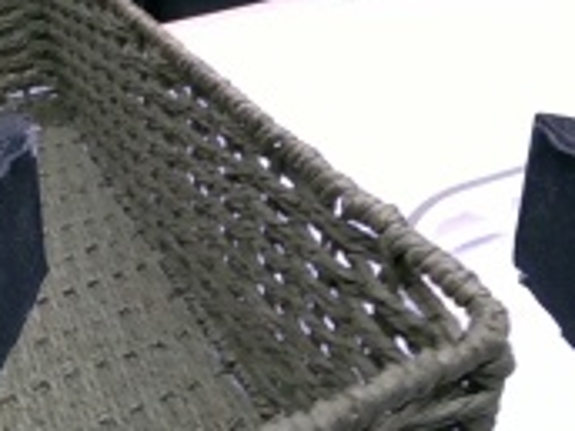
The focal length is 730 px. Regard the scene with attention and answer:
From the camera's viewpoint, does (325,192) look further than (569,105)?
No

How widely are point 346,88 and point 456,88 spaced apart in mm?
70

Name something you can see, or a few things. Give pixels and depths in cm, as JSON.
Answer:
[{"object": "basket", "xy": [232, 215], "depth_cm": 23.6}]

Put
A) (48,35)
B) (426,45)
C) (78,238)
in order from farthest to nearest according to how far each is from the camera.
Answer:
(426,45)
(48,35)
(78,238)

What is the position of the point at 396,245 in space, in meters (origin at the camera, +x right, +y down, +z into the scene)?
(0.023, 0.006, 0.157)

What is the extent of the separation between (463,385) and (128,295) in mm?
197

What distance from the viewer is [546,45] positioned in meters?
0.530

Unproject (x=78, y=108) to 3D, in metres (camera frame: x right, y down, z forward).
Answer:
(-0.121, -0.062, 0.409)

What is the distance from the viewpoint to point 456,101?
456mm

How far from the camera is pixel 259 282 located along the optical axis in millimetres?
233

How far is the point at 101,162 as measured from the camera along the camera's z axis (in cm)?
38.5

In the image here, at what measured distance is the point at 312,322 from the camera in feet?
0.665

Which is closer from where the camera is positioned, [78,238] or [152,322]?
[152,322]

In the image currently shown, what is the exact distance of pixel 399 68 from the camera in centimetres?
49.6

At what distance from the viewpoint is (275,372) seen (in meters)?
0.242

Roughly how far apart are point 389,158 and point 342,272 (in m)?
0.231

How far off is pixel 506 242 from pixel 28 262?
28.1 centimetres

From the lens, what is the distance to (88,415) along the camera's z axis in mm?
261
